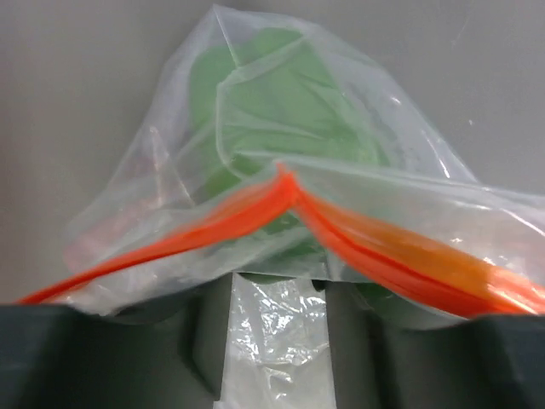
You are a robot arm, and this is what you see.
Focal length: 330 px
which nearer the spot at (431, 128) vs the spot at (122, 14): spot at (122, 14)
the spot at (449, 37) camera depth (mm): 169
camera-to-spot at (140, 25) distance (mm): 145
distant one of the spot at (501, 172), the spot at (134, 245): spot at (501, 172)
